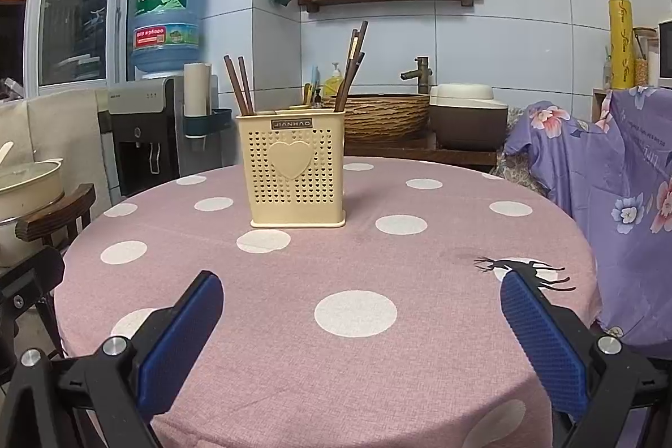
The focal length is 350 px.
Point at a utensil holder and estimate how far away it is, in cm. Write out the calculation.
Pixel: (293, 151)
Edges: (244, 169), (342, 167)
Span in pixels = √((342 − 244)² + (169 − 167)²) = 98 px
Actual span ≈ 13.1 cm
Distance = focal length × actual span / span in pixels = 350 × 13.1 / 98 = 46.8 cm
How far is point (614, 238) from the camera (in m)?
0.765
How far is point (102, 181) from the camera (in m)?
1.001
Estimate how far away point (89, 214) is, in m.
0.590
